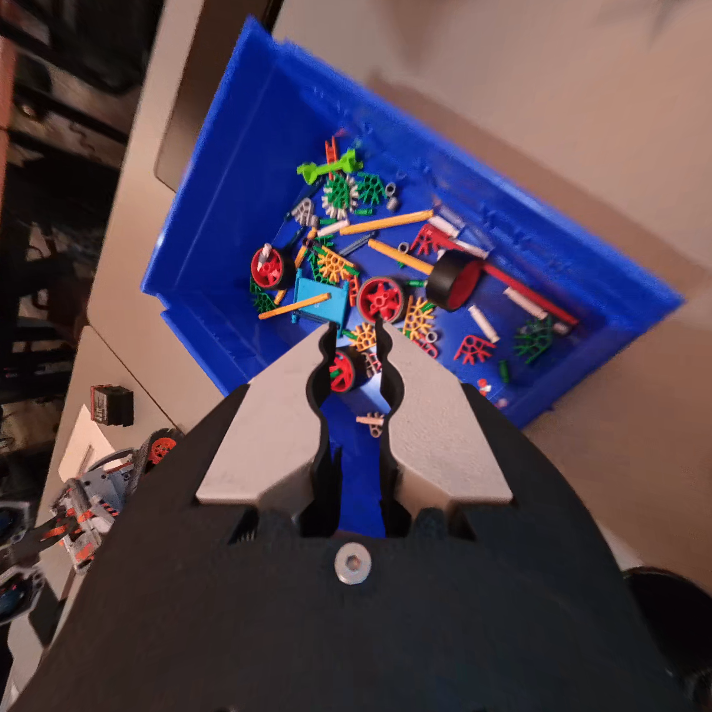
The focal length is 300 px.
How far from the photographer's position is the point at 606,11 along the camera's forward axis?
0.621ft

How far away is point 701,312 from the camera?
18.5 centimetres

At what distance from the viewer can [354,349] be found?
0.907 feet

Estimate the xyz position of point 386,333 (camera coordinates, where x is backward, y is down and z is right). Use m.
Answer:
(-0.120, -0.009, 0.012)

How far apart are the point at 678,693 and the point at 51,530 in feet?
1.60

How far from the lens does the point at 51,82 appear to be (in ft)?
6.07

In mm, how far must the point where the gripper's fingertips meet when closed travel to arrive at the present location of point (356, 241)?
150

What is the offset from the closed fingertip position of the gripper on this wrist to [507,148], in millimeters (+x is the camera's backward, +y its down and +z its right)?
(-68, -137, 111)

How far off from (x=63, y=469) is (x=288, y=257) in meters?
0.68

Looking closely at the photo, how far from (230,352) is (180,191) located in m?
0.13

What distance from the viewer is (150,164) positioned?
1.283 ft

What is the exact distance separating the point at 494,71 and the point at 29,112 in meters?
1.54

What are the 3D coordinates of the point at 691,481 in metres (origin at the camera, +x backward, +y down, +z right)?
(-0.195, 0.082, 0.219)

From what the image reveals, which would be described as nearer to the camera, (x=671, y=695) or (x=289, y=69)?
(x=671, y=695)

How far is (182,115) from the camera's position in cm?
35.7

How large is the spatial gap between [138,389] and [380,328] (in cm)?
47.8

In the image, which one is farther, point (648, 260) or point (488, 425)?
point (648, 260)

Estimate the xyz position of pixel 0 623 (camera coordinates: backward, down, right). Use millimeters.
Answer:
(-261, 234, -310)

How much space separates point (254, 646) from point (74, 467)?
30.37 inches

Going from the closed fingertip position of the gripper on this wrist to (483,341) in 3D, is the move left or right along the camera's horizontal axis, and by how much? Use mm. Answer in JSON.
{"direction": "right", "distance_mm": 99}

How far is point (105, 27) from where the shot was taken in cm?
83.7

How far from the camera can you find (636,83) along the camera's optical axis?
187 millimetres

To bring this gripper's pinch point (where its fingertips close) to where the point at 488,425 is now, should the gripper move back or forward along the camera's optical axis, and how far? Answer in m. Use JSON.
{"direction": "back", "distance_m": 0.072}

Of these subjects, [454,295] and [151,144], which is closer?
[454,295]

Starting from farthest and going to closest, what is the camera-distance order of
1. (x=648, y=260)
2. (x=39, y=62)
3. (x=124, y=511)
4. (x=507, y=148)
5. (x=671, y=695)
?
(x=39, y=62) → (x=507, y=148) → (x=648, y=260) → (x=124, y=511) → (x=671, y=695)

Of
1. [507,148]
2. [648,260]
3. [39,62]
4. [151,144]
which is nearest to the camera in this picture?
[648,260]

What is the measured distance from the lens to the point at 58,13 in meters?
0.77
